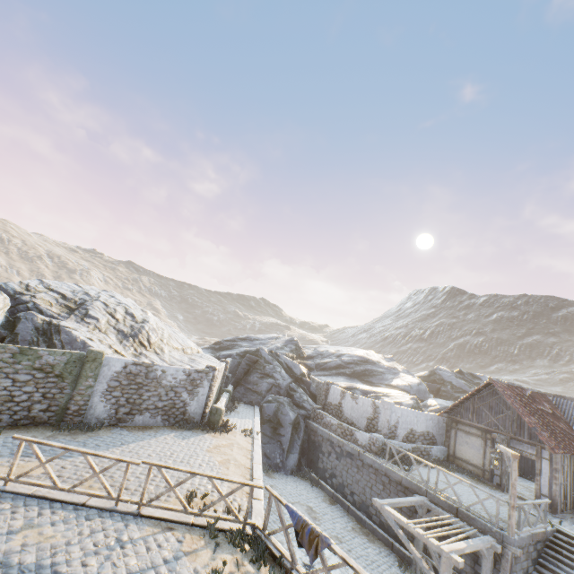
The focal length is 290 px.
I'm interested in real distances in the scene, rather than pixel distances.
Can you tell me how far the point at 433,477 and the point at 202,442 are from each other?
12.7m

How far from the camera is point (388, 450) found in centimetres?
1634

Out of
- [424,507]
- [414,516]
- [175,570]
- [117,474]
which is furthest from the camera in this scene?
[414,516]

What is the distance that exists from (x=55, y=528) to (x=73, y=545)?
778 millimetres

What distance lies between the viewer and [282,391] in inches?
940

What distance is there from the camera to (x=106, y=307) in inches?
856

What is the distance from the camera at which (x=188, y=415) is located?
50.5 feet

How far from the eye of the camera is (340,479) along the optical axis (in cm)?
1827

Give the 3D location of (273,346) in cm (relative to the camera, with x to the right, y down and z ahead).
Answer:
(-153, 655, 3153)

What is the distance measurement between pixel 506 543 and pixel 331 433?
10.7 metres

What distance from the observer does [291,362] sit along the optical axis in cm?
2728

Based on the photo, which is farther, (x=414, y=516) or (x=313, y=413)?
(x=313, y=413)

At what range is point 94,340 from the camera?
50.8 feet

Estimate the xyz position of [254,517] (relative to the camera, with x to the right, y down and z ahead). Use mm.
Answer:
(-961, 6777, 8422)

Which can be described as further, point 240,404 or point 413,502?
point 240,404

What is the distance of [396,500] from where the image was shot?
12.4 meters

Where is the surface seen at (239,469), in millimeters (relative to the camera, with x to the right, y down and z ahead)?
(-1941, 7383, 11609)

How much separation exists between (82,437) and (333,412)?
16558 millimetres

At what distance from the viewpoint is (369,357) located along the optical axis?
1436 inches

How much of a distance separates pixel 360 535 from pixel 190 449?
395 inches

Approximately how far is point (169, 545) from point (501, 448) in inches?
525

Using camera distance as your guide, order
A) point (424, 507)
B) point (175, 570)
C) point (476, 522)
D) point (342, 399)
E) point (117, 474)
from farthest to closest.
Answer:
1. point (342, 399)
2. point (424, 507)
3. point (476, 522)
4. point (117, 474)
5. point (175, 570)

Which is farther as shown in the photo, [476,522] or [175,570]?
[476,522]
